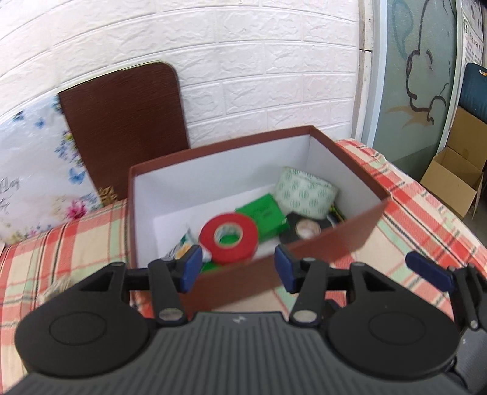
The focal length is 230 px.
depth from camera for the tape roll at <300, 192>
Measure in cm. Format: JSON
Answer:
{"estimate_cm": 28.1}
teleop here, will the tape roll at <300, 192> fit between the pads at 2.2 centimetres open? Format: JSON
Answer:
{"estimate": false}
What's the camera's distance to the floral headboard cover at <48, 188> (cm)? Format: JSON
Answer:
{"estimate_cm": 32.5}
